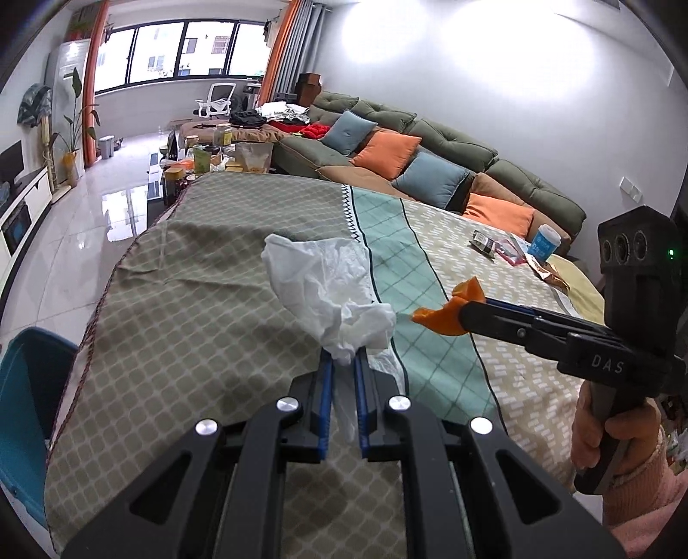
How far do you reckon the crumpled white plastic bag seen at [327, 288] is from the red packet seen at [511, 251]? Approx. 42.6 cm.
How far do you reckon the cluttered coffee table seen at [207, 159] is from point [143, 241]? Approx. 93.8 cm.
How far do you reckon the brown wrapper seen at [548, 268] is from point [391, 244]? Approx. 37.5 cm.
